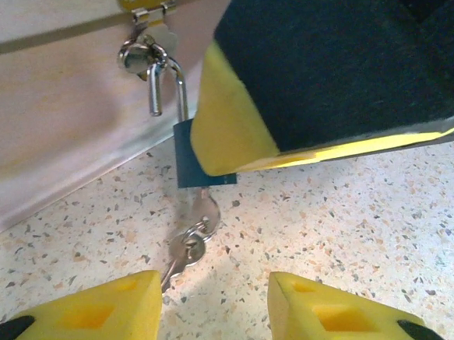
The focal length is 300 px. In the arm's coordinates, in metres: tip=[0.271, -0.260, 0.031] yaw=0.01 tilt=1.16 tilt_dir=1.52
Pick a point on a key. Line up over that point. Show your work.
Key: at (187, 250)
Spot straight below the gripper: (206, 306)
Offset right in the picture ~ -0.008 m
Offset up in the picture ~ 0.022 m
Picture right, in the arm's axes = (cos(yaw), sin(yaw)) = (cos(0.01), sin(0.01)) = (1.000, 0.010)
Picture up, in the arm's axes = (-sin(yaw), cos(yaw)) = (-0.010, 1.000)
Move = offset right * picture right + offset up * picture up = -0.008 * (1.000, 0.010) + 0.022 * (-0.010, 1.000) = (-0.008, 0.022) m
New position = tip + move = (0.271, -0.260) + (-0.008, 0.022) = (0.263, -0.238) m
Distance to move = sqrt((-0.008)**2 + 0.022**2) = 0.023 m
Lined up to begin with (within 0.02 m)? 0.023 >= 0.02, so no
